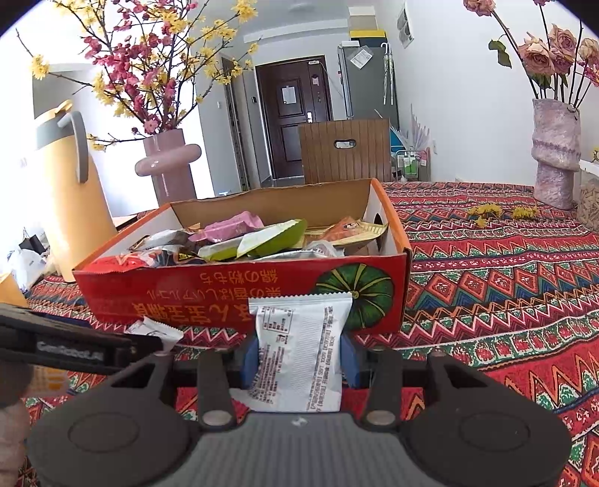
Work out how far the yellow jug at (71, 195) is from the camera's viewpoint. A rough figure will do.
32 cm
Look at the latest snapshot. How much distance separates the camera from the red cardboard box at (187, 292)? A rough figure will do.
21 cm
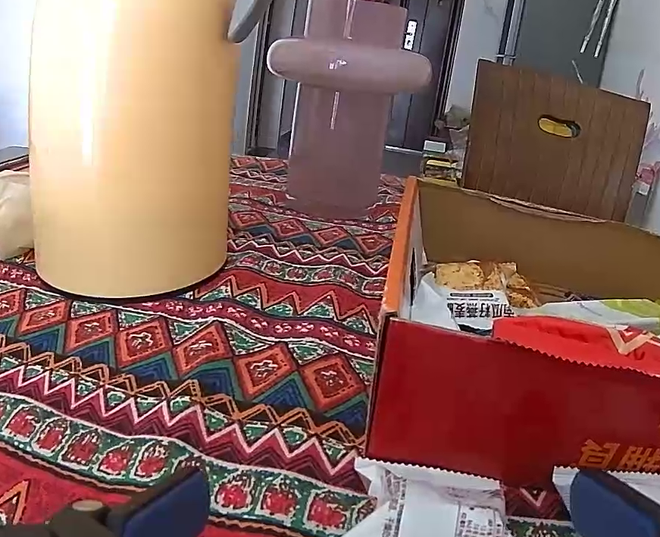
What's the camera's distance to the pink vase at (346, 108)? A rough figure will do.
49 cm
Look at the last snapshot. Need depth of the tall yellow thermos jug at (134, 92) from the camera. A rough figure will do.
29 cm
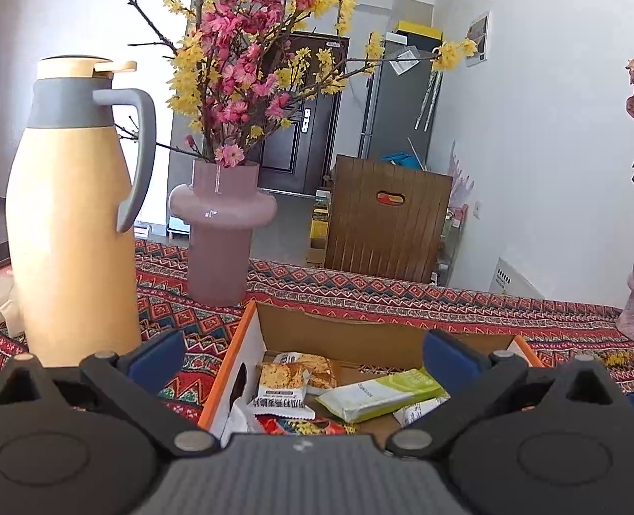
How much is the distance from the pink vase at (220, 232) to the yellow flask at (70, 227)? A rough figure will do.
23 cm
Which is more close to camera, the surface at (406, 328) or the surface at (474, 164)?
the surface at (406, 328)
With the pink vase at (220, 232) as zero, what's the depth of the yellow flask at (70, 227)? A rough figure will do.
-22 cm
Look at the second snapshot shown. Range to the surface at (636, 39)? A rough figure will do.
225 cm
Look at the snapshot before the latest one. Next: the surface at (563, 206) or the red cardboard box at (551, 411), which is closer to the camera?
the red cardboard box at (551, 411)
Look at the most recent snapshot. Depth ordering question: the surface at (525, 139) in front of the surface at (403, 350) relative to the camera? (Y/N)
N
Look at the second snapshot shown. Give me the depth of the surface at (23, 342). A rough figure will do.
28 cm
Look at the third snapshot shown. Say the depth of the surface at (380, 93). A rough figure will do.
283 cm
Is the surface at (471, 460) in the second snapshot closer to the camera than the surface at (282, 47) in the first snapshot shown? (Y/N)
Y
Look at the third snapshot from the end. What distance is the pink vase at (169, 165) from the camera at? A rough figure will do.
48 cm
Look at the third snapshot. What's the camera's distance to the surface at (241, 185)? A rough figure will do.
47 cm
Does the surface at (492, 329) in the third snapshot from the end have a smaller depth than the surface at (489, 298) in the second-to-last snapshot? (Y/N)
Y
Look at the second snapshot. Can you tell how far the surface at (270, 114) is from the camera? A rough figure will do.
382 cm
